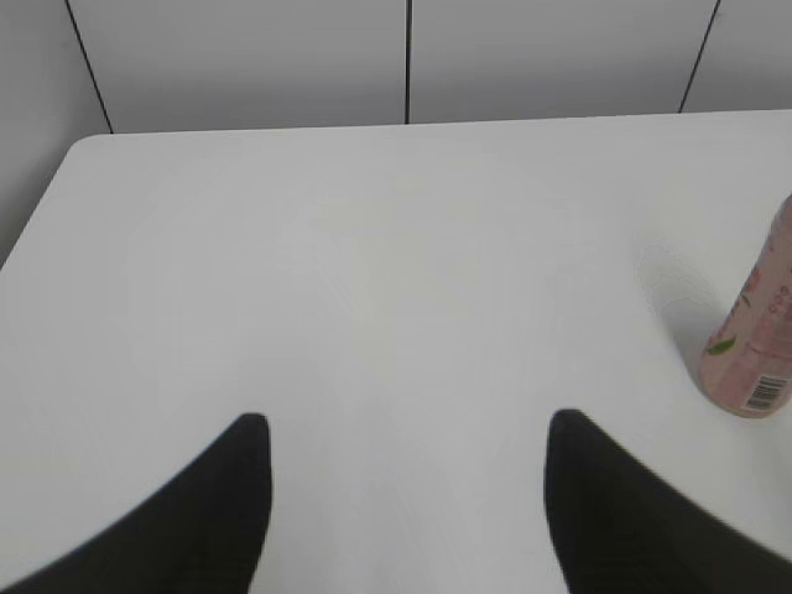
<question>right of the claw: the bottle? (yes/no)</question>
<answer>yes</answer>
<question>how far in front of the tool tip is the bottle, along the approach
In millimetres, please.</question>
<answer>245 millimeters more.</answer>
